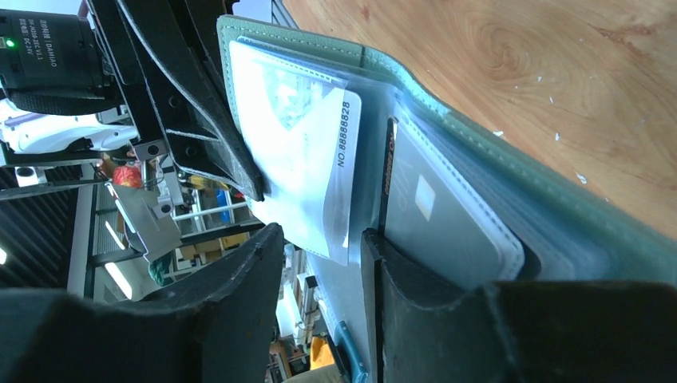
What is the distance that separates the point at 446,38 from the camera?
0.26 metres

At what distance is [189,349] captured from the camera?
57mm

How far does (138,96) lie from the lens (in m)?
0.19

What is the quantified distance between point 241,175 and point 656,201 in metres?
0.19

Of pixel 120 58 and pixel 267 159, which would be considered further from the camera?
pixel 120 58

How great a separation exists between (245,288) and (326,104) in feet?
0.21

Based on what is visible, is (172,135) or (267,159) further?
(172,135)

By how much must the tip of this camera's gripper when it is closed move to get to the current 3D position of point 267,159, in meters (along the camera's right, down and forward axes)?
(-0.024, -0.031, 0.001)

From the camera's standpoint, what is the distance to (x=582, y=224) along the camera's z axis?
0.240 ft

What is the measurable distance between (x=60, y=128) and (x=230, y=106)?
0.33 meters

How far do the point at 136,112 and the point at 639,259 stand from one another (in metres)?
0.23

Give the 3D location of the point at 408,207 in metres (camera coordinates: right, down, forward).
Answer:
(0.024, 0.006, 0.111)

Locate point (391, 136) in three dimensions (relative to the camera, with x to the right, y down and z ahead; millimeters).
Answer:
(18, -17, 110)

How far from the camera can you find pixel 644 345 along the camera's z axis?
3.1cm

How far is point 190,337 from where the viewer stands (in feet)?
0.19

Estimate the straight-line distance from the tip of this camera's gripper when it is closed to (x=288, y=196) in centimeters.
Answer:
2.1

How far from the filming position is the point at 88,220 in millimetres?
4157

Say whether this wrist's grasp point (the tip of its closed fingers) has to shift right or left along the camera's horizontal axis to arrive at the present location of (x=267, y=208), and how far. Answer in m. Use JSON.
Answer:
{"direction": "left", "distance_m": 0.027}

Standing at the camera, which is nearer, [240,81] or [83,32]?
[240,81]

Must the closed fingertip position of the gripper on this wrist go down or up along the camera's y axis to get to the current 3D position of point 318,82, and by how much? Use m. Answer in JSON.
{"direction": "up", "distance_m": 0.053}

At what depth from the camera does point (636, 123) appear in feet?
0.51

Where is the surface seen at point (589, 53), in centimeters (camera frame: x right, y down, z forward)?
(12.6, -6.7, 16.7)

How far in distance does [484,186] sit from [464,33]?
0.20 metres

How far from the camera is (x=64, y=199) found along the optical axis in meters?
4.04

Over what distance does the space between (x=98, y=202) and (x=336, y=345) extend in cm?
474.9

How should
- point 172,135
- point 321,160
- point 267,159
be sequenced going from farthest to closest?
point 172,135
point 267,159
point 321,160

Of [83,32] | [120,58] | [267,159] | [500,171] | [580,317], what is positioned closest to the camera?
[580,317]
